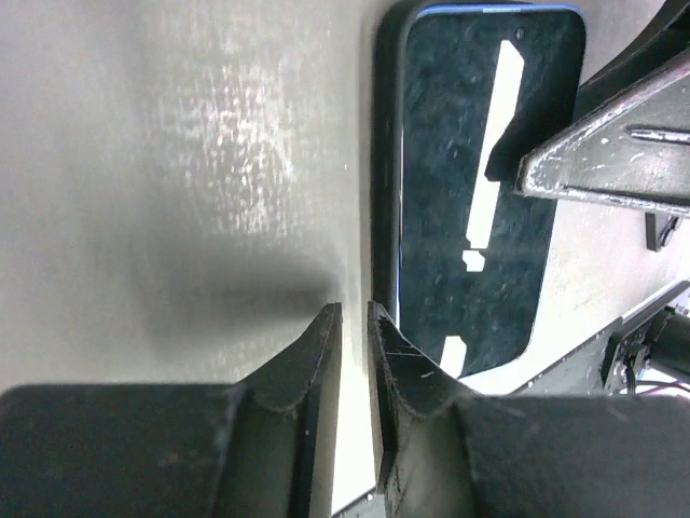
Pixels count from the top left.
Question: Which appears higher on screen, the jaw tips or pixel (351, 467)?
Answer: the jaw tips

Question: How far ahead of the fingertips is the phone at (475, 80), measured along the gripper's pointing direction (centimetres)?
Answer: 5.1 cm

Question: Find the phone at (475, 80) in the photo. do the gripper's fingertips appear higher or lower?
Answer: lower

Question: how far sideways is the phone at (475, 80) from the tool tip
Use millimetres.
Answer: right 39 mm

